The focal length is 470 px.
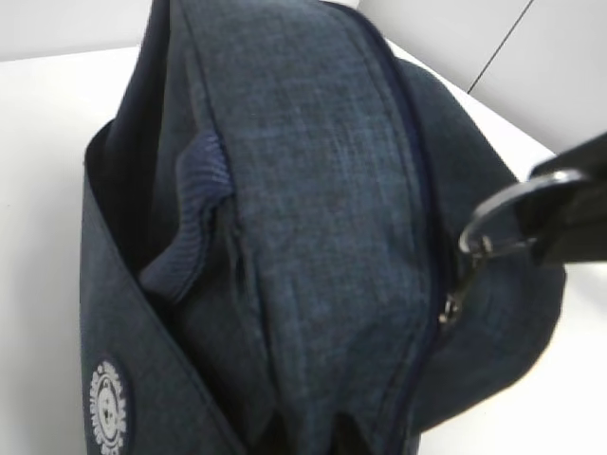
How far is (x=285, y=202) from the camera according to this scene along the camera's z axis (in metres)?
0.096

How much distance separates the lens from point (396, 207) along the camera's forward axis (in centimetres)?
10.4

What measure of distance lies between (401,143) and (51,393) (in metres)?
0.216

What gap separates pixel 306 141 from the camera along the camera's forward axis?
10.2 centimetres

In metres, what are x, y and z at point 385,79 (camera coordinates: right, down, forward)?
(0.020, -0.032, 0.113)

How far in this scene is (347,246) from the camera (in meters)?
0.097

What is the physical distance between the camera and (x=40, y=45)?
396 millimetres

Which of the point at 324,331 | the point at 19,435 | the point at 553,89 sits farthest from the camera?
the point at 553,89

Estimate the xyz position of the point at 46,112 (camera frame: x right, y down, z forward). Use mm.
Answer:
(-189, -74, 347)

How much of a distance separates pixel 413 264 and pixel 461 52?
0.653 metres

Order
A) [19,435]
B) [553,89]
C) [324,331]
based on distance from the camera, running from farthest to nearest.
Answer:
[553,89]
[19,435]
[324,331]

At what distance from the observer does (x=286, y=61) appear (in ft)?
0.360

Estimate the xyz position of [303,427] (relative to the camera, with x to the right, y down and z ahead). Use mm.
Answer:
(0, 42, 91)

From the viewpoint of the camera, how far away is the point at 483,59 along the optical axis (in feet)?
2.166

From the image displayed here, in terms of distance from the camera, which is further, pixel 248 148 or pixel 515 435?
pixel 515 435

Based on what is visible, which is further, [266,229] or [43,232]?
[43,232]

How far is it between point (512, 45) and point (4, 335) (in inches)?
25.51

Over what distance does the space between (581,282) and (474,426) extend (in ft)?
0.790

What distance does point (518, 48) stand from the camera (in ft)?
2.056

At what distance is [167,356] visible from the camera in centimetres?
12.9

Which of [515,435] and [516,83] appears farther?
[516,83]

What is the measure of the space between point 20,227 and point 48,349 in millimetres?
82

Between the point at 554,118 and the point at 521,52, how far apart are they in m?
0.100
